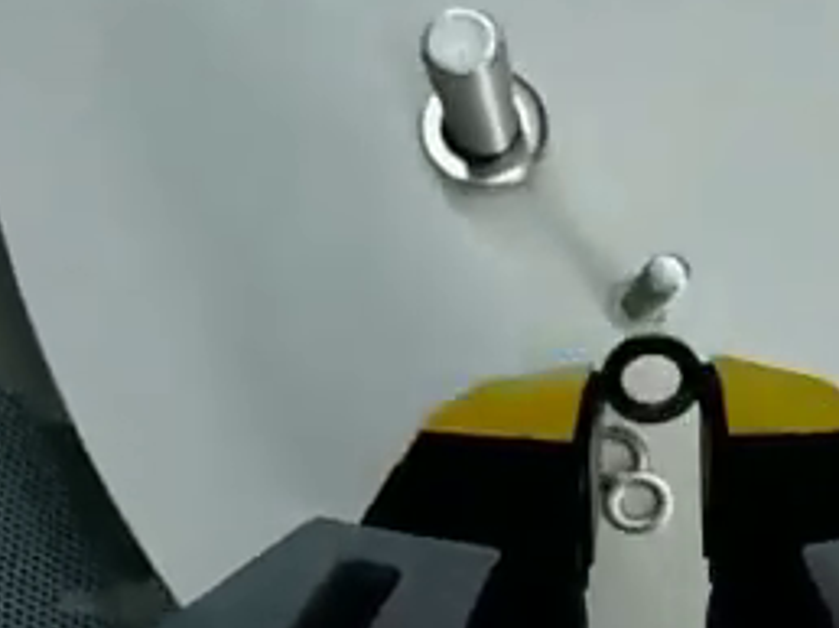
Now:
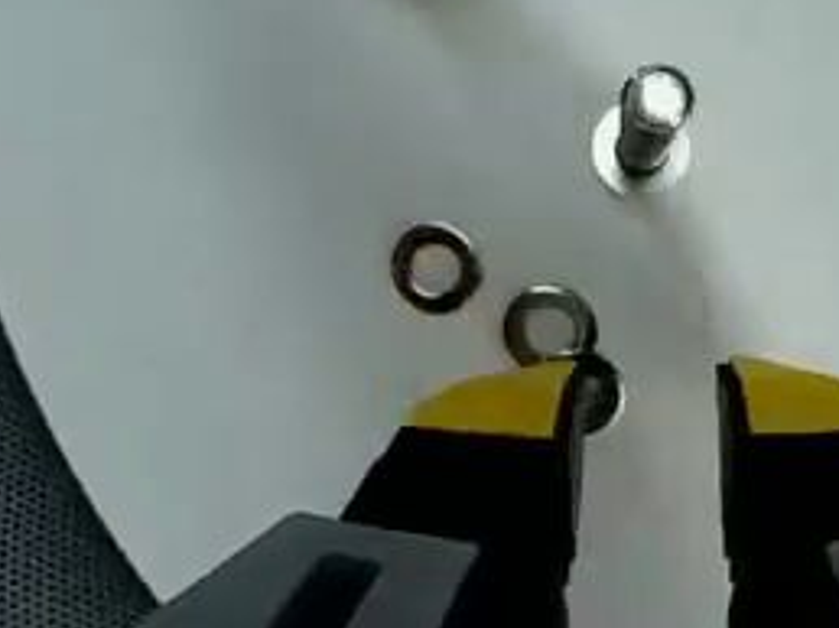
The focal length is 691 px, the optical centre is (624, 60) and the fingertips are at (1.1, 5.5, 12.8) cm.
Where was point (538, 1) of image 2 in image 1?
[579, 221]
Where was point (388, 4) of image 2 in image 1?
[463, 226]
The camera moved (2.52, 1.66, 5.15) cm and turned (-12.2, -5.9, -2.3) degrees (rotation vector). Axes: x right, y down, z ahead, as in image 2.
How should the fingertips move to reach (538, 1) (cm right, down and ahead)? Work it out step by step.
In image 1: (579, 221)
Lens distortion: small
Without the rotation = (579, 221) rotated by (12.2, 5.9, 2.3) degrees = (647, 70)
Shift in x = 647 − 538 = 109 px
Pixels from centre = 647 − 624 = 23 px
Depth = (focal length × move right − pixels from centre × move ahead) ÷ shift = (691 × 2.52 − 23 × 5.15) ÷ 109 = (1741.32 − 118.45) ÷ 109 = 1622.87 ÷ 109 = 14.9 cm
Right of the camera = (x − centre x) × depth ÷ focal length = (538 − 624) × 14.9 ÷ 691 = -1.9 cm
Down from the camera = (y − centre y) × depth ÷ focal length = (1 − 60) × 14.9 ÷ 691 = -1.3 cm
Offset = (right, down, depth) − fingertips = (-1.9, -1.3, 14.9) − (1.1, 5.5, 12.8) = (-3.0, -6.8, 2.1) cm
If I closed now, would that point be between the fingertips? no
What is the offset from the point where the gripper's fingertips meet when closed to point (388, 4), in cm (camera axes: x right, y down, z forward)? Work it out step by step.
In image 1: (463, 226)
Lens distortion: small
Without the rotation = (463, 226) rotated by (12.2, 5.9, 2.3) degrees = (537, 69)
Shift in x = 537 − 388 = 149 px
Pixels from centre = 537 − 624 = -87 px
Depth = (focal length × move right − pixels from centre × move ahead) ÷ shift = (691 × 2.52 − (-87) × 5.15) ÷ 149 = (1741.32 − (-448.05)) ÷ 149 = 2189.37 ÷ 149 = 14.7 cm
Right of the camera ≈ -5.3 cm
Down from the camera ≈ -1.2 cm
Offset = (right, down, depth) − fingertips = (-5.3, -1.2, 14.7) − (1.1, 5.5, 12.8) = (-6.4, -6.7, 1.9) cm
If I closed now, would that point be between the fingertips? no
